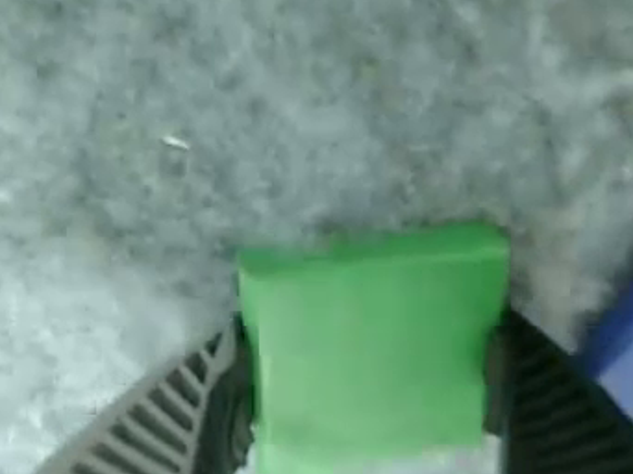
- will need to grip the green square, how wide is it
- 3.4 cm
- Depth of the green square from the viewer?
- 11.7 cm
